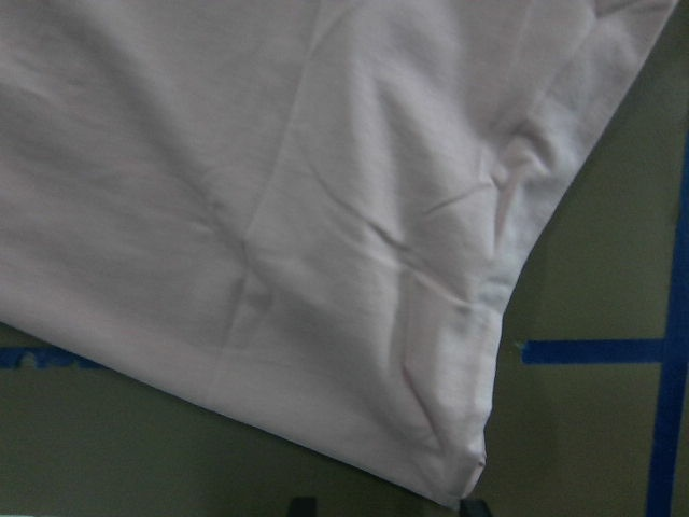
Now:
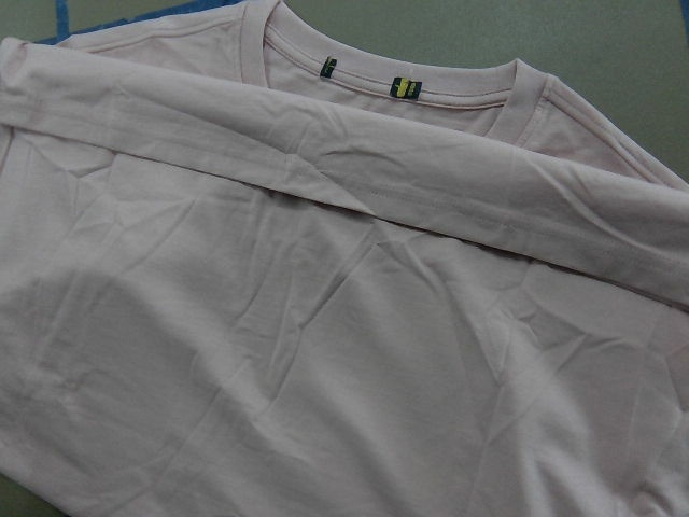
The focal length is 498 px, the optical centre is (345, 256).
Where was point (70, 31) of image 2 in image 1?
out of view
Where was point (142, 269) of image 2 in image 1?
out of view
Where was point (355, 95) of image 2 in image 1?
out of view
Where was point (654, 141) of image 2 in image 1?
out of view
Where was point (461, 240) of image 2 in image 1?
out of view
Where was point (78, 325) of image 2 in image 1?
out of view
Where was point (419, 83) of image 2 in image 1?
out of view
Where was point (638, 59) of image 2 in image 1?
out of view
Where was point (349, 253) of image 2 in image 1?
out of view
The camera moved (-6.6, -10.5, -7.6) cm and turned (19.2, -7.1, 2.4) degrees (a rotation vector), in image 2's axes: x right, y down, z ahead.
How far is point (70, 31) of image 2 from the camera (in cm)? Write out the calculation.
Match in image 1: out of view, so can't triangulate
Depth by eye ≈ 35.0 cm
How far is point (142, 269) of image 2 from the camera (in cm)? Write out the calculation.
Match in image 1: out of view, so can't triangulate
Depth by eye ≈ 31.7 cm
